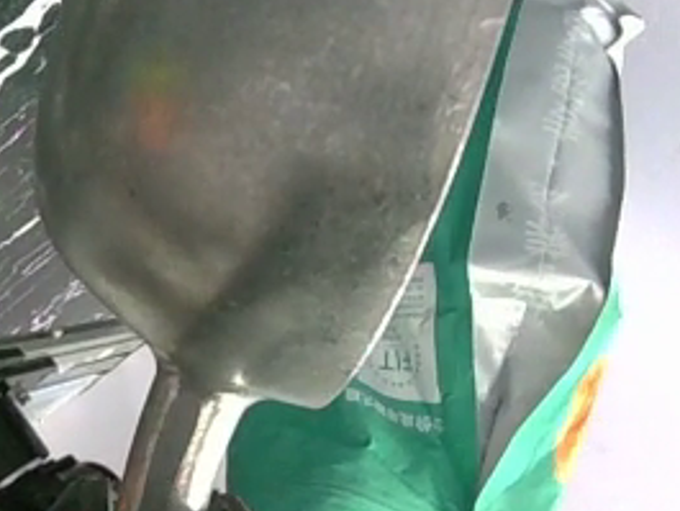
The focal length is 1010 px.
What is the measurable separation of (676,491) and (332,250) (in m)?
0.81

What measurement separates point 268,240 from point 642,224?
0.78 meters

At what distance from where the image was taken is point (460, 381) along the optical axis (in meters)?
0.46

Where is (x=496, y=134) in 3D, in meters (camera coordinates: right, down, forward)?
(0.072, -0.056, 0.506)

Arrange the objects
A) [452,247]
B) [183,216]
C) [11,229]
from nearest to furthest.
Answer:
1. [183,216]
2. [11,229]
3. [452,247]

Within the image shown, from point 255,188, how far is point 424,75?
0.02 meters

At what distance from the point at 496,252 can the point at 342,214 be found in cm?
36.8

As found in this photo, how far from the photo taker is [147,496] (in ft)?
0.38

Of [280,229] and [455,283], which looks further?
[455,283]

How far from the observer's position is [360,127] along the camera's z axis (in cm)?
10.9

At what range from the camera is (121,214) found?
4.34 inches

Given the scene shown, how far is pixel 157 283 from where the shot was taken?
112mm

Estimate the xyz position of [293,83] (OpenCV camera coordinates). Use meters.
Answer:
(-0.005, -0.018, 0.108)

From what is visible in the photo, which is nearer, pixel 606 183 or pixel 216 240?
pixel 216 240

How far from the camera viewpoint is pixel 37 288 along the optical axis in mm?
545

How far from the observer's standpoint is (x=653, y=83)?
2.787ft

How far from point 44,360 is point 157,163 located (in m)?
0.65

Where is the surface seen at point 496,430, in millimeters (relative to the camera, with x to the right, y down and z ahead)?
(70, 79, 466)

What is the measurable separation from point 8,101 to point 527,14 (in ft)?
1.07

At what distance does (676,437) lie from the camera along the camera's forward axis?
2.777 feet

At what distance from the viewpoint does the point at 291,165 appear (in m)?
0.11

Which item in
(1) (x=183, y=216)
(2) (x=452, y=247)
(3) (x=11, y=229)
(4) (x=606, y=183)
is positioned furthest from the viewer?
(4) (x=606, y=183)

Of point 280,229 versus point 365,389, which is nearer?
point 280,229
